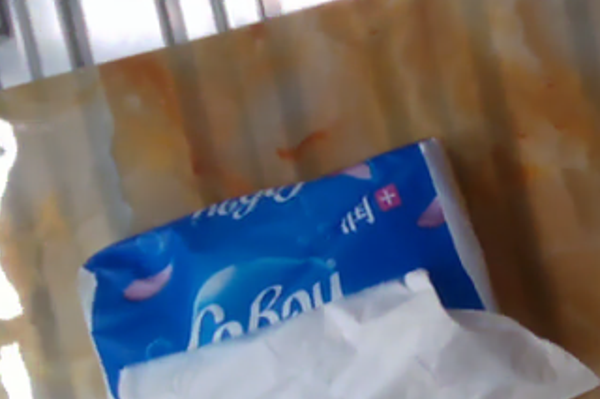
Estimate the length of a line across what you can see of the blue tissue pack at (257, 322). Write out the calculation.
Physical size ≈ 14.1 cm
Opposite edges: (107, 382), (475, 238)
Size in the image = √((475 − 107)² + (382 − 238)²) = 395 px
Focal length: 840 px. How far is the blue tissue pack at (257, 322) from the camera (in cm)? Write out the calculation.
Depth = focal length × physical size / size in the image = 840 × 14.1 / 395 = 30.0 cm
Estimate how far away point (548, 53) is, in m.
0.335
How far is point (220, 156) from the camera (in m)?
0.344
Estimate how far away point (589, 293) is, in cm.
34.0
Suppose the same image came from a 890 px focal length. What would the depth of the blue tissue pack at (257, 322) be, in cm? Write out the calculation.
Depth = focal length × physical size / size in the image = 890 × 14.1 / 395 = 31.8 cm
